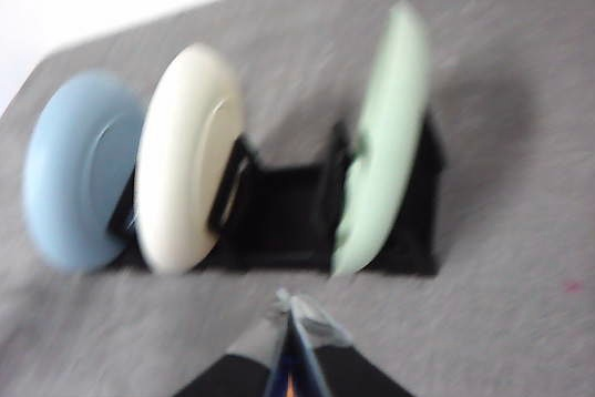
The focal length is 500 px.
Operator: The blue plate at pixel column 78, row 169 doesn't move. Which way, right or left, does the pale green plate at pixel column 382, row 135 need to travel in the image to reach it?
Robot: Left.
Operator: Judging by the picture, is the gripper right of the cream-white plate at pixel column 188, row 151 or left of it?
Robot: Right.
Operator: Can you tell me whether the black plate rack at pixel column 288, row 214 is within 30 inches of the gripper's fingertips in a straight line? (yes/no)
Robot: Yes.
Operator: is the black plate rack at pixel column 288, row 214 down or up from the pale green plate at pixel column 382, row 135 in the frame
Robot: Down.
